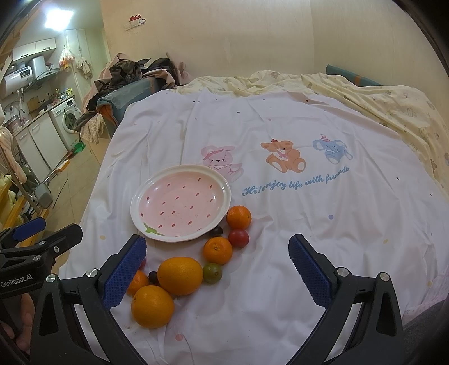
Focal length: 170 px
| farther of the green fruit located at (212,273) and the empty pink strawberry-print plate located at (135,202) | The empty pink strawberry-print plate. |
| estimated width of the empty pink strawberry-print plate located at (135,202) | 20 cm. |
